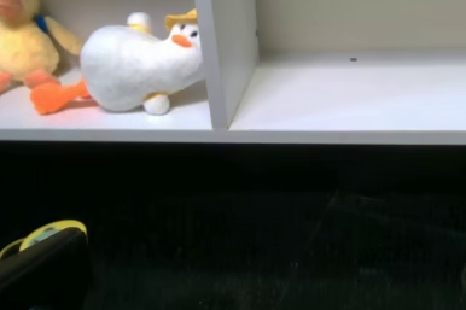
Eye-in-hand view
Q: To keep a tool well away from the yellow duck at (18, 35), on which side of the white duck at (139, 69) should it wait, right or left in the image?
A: right
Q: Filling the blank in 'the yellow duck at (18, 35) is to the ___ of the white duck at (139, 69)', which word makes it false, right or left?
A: right
